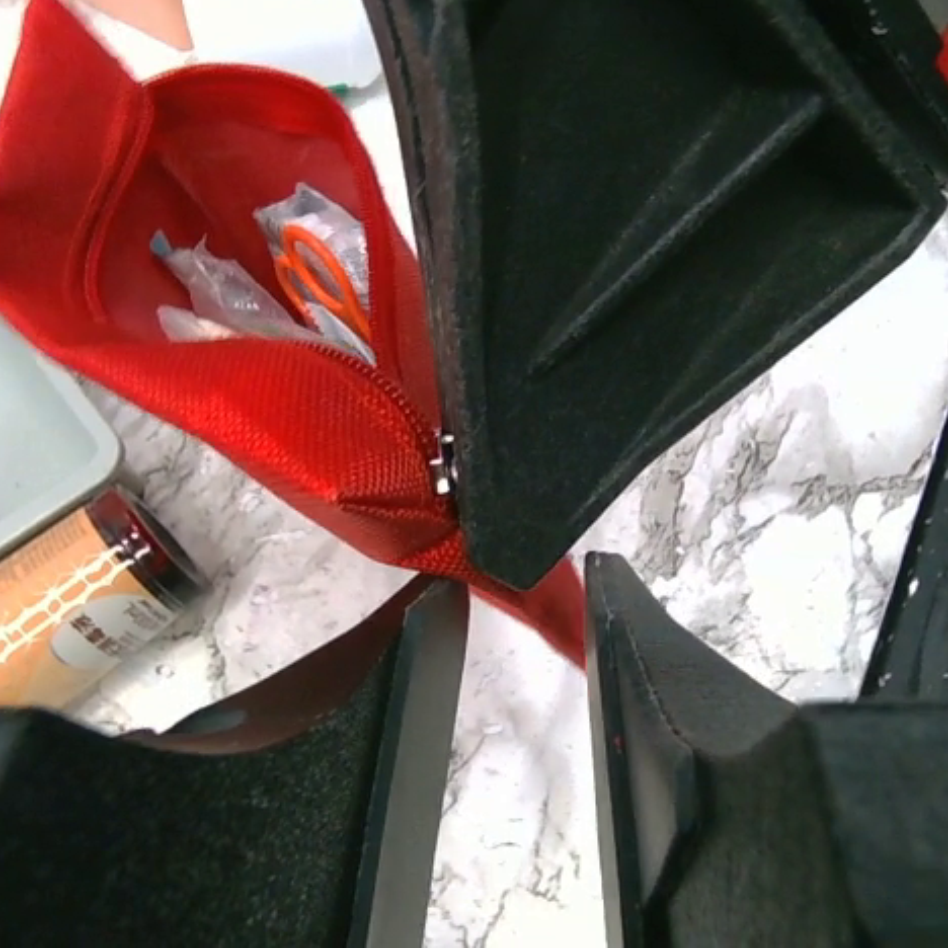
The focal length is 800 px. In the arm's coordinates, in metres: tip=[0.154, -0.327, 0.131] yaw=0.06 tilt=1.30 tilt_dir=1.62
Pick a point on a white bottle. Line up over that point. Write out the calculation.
White bottle: pixel (314, 35)
Where the gripper would land: (524, 571)
Error right in the image: about -0.087 m
Error up in the image: about 0.243 m
Image right, in the arm's axes = (cos(yaw), sin(yaw)) = (cos(0.06), sin(0.06)) = (0.998, 0.060)
Image up, in the arm's axes = (-sin(yaw), cos(yaw)) = (-0.060, 0.998)
Move = error right * image right + error up * image up = -0.087 * (0.998, 0.060) + 0.243 * (-0.060, 0.998) = (-0.101, 0.237) m
Goal = tip + move = (0.154, -0.327) + (-0.101, 0.237) = (0.053, -0.090) m
Length of the move = sqrt((-0.101)^2 + 0.237^2) = 0.258 m
Lined up before the move (within 0.02 m)? 0.258 >= 0.02, so no
